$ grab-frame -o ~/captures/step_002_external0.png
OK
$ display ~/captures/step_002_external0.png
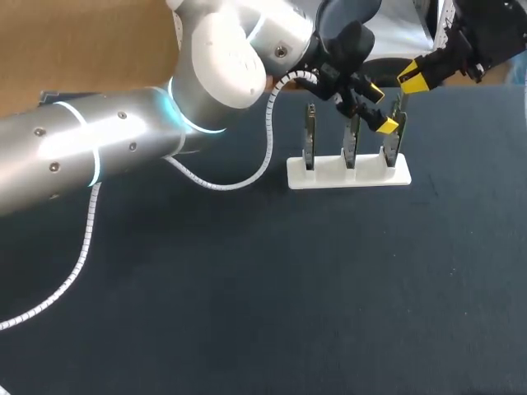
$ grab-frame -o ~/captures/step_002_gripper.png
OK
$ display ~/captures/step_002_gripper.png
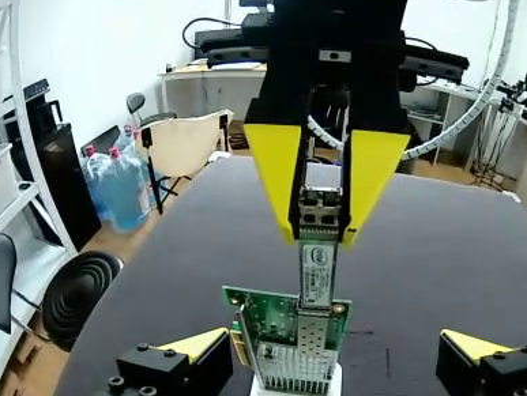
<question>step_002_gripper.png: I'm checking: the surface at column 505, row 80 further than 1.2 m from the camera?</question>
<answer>yes</answer>
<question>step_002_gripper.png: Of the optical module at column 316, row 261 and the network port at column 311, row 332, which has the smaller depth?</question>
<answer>the optical module</answer>
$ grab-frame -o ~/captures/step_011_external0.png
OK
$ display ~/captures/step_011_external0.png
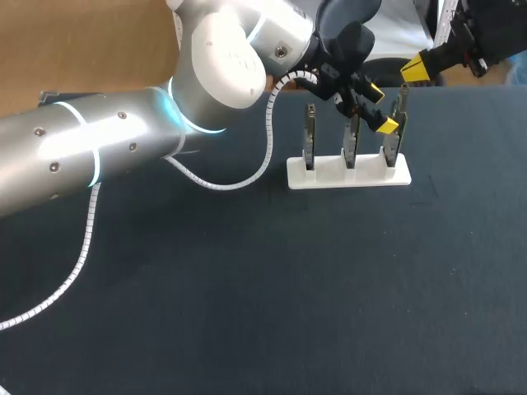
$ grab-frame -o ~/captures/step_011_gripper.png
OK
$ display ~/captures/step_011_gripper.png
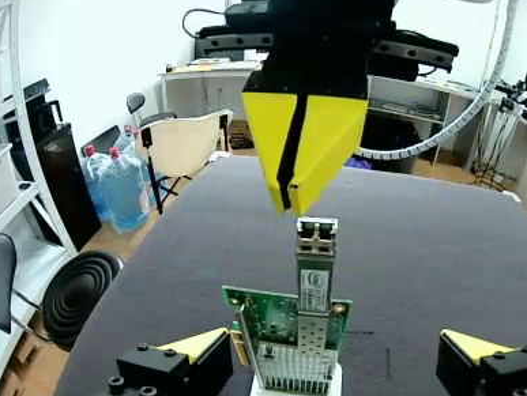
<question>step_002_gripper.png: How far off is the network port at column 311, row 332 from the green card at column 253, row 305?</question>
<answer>approx 0.033 m</answer>
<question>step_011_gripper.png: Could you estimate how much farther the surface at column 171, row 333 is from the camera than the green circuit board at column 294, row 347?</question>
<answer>I'd say 0.121 m.</answer>
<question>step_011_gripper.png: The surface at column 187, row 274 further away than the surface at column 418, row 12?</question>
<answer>no</answer>
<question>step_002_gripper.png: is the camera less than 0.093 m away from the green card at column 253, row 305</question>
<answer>no</answer>
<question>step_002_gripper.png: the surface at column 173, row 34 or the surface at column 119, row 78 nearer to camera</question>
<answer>Pretty sure it's the surface at column 119, row 78.</answer>
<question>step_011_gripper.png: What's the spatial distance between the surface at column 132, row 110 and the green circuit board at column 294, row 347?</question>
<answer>It's about 2.293 m.</answer>
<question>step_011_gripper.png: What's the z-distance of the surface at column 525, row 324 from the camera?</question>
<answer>Somewhere near 0.217 m.</answer>
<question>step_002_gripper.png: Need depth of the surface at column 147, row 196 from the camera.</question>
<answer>1.739 m from the camera.</answer>
